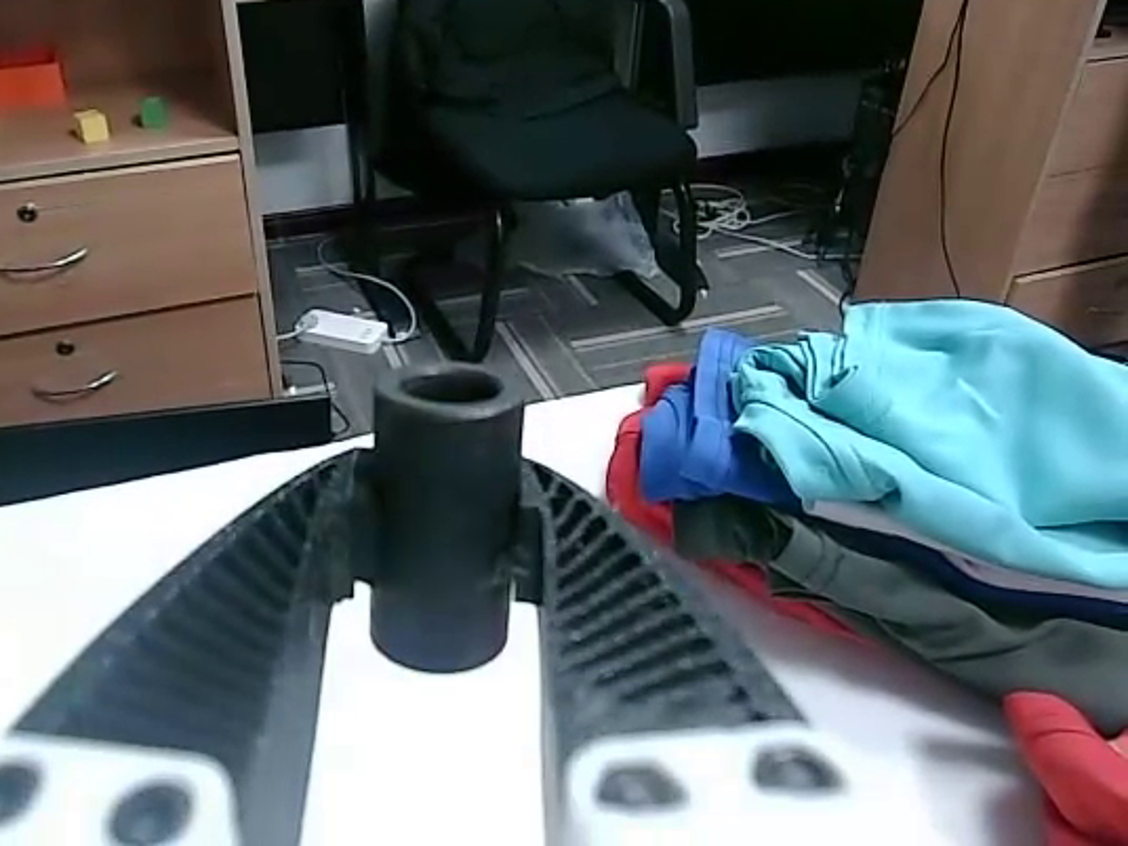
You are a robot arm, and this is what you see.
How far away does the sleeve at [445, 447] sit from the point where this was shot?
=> 11.7cm
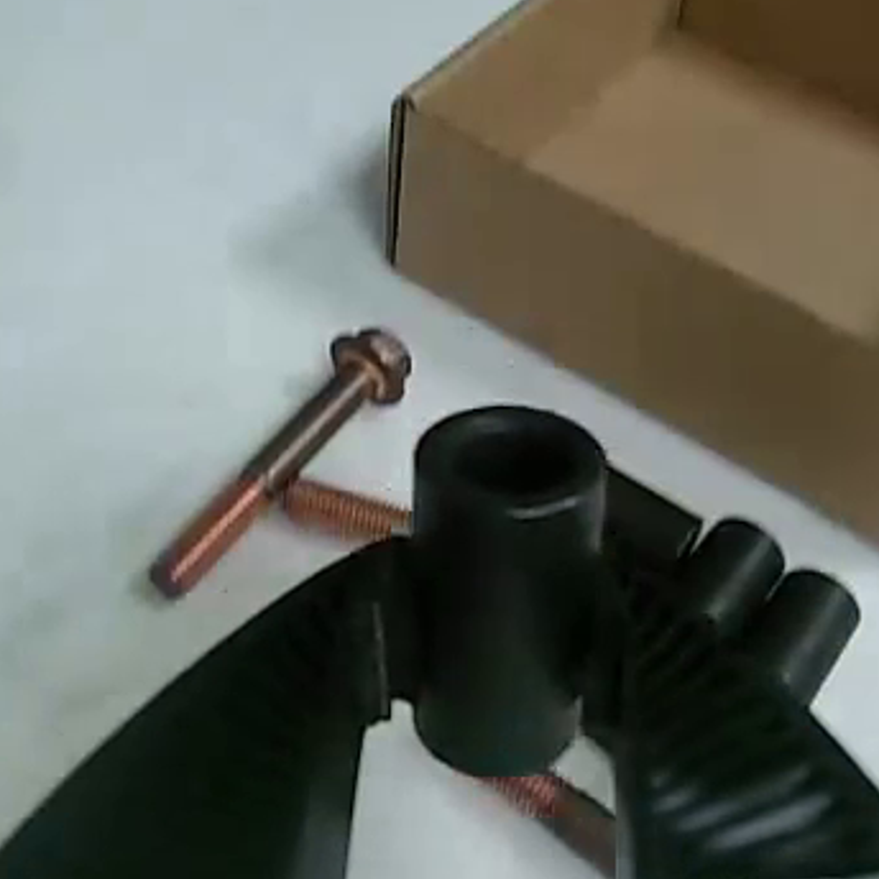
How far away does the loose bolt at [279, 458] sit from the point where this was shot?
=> 24.9cm
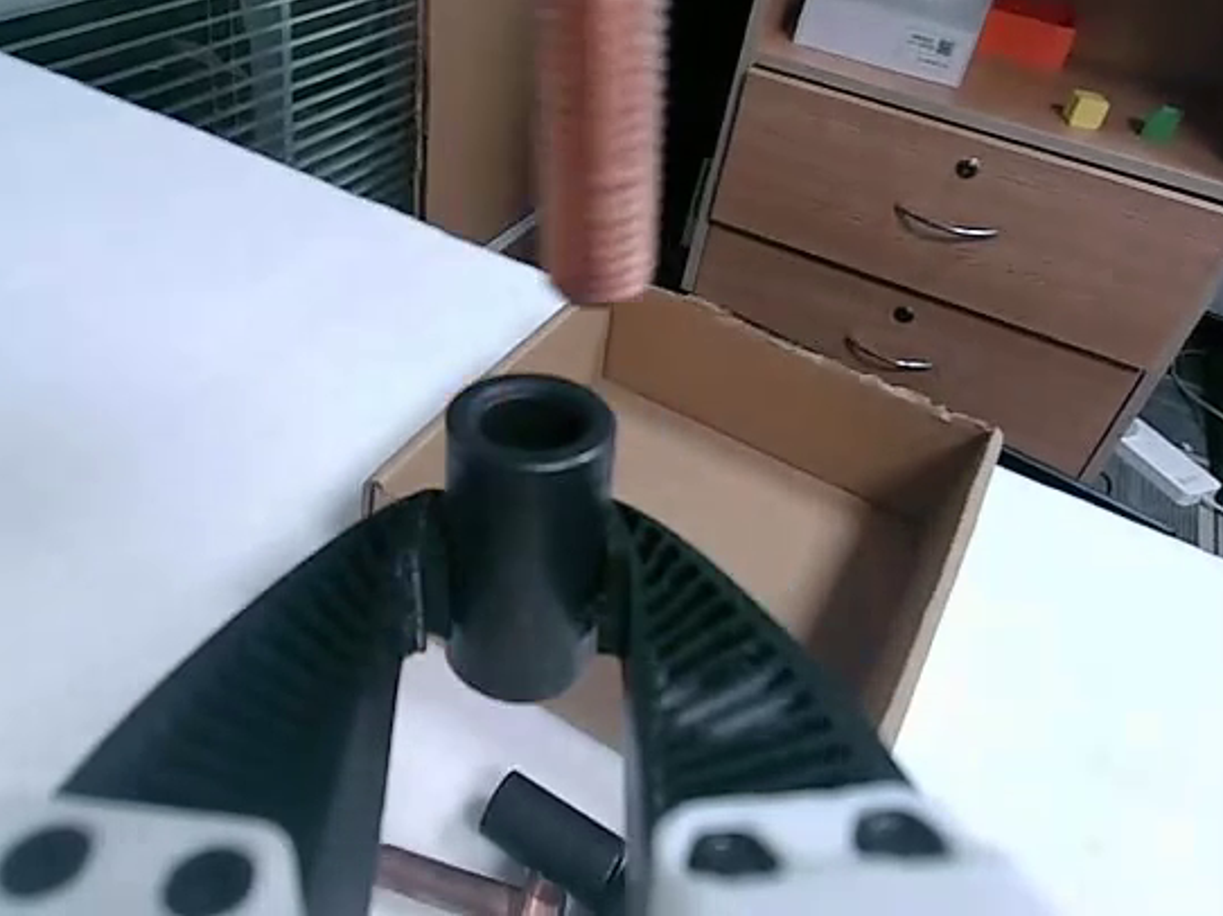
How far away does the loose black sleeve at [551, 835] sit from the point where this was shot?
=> 24.8cm
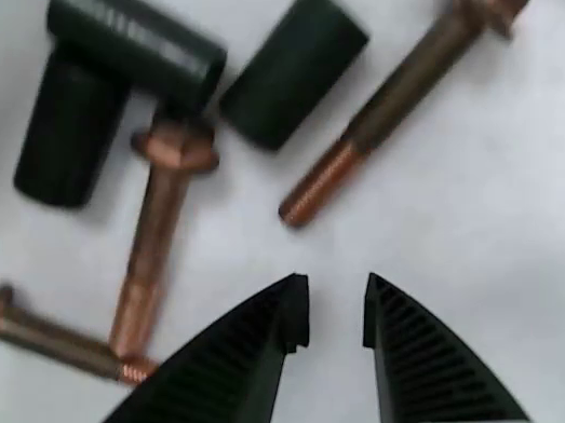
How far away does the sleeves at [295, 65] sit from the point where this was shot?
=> 11.2cm
